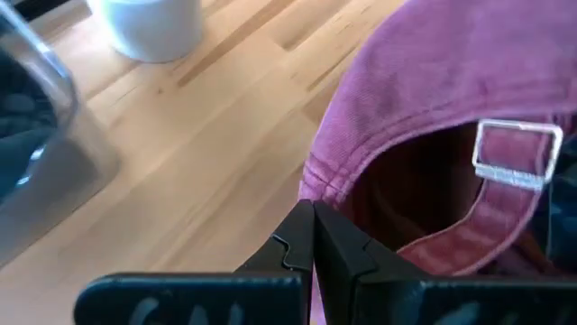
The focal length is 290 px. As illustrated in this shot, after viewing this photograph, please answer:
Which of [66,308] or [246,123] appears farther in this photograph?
[246,123]

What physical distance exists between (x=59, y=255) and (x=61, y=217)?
3.0 centimetres

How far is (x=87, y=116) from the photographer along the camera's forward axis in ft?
0.838

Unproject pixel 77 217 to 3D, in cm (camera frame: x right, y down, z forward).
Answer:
(-17.1, 4.2, 23.1)

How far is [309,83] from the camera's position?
31.3 centimetres

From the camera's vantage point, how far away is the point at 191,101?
0.280 metres

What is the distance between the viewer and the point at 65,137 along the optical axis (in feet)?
0.809

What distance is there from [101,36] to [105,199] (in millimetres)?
161

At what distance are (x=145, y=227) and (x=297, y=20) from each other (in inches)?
10.67

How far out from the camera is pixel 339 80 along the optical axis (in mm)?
322

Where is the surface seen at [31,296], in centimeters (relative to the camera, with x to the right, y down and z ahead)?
(-18.9, 9.6, 21.0)

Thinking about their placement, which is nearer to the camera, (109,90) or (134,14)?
(134,14)

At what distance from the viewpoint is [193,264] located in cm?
23.8

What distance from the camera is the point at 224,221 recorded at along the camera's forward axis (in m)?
0.253

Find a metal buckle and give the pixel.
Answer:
[518,151]

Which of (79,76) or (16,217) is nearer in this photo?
(16,217)

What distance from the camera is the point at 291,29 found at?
330 millimetres

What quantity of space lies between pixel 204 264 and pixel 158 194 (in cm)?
7.1
